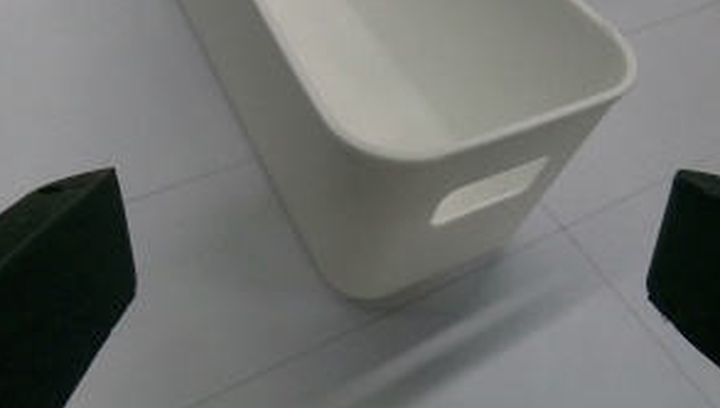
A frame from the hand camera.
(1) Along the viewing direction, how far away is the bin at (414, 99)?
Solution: 26.7 centimetres
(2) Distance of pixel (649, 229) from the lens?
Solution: 24.0 centimetres
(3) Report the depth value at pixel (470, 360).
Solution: 19.6 centimetres
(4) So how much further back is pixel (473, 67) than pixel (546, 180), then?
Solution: 4.7 centimetres
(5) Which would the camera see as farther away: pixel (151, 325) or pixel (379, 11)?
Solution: pixel (379, 11)
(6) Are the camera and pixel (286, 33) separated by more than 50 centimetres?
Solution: no
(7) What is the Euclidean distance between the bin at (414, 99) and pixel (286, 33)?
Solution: 8.2 centimetres
